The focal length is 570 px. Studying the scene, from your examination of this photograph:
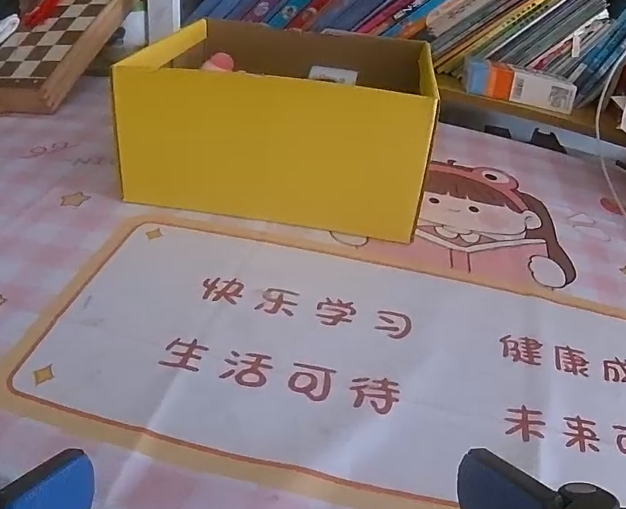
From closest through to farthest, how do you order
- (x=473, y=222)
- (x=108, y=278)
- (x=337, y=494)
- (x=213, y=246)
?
(x=337, y=494) < (x=108, y=278) < (x=213, y=246) < (x=473, y=222)

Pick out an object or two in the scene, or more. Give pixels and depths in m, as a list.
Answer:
- yellow cardboard box (273, 148): 0.404 m

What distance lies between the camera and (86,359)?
0.988 feet

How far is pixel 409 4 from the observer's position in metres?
0.703

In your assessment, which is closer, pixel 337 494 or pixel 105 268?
pixel 337 494

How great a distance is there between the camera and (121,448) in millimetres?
254

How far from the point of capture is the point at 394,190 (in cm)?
40.8

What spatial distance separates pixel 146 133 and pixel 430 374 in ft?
0.885

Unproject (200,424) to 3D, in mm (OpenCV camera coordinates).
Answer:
(-57, 85, 272)

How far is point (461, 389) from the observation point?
0.310 m

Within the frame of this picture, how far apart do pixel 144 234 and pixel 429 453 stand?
0.261 meters

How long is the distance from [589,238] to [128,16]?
68.4 centimetres

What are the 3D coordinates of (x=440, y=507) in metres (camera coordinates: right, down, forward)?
(0.062, 0.117, 0.243)

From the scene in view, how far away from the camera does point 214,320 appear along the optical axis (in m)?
0.340

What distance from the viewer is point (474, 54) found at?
0.716m

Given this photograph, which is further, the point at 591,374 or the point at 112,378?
the point at 591,374

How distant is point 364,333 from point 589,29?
22.99 inches

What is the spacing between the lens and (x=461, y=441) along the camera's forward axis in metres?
0.278
